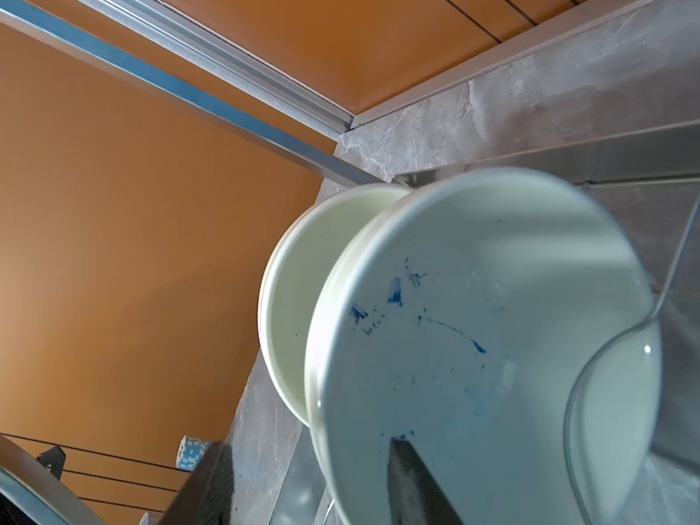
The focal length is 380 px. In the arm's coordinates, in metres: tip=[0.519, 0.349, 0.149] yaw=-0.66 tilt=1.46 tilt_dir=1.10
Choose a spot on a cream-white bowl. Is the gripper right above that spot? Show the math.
Cream-white bowl: pixel (317, 237)
Spot straight below the gripper: (348, 472)
Offset right in the image ≈ -0.003 m
Offset up in the image ≈ 0.092 m
Image right, in the arm's axes = (cos(yaw), sin(yaw)) = (cos(-0.66), sin(-0.66)) = (0.790, -0.613)
Image up, in the arm's axes = (-sin(yaw), cos(yaw)) = (0.613, 0.790)
Move = offset right × image right + offset up × image up = -0.003 × (0.790, -0.613) + 0.092 × (0.613, 0.790) = (0.054, 0.075) m
New position = tip + move = (0.519, 0.349) + (0.054, 0.075) = (0.573, 0.424) m
Length of the move = √(0.054² + 0.075²) = 0.092 m
Lined up (within 0.02 m)? 0.092 ≥ 0.02, so no
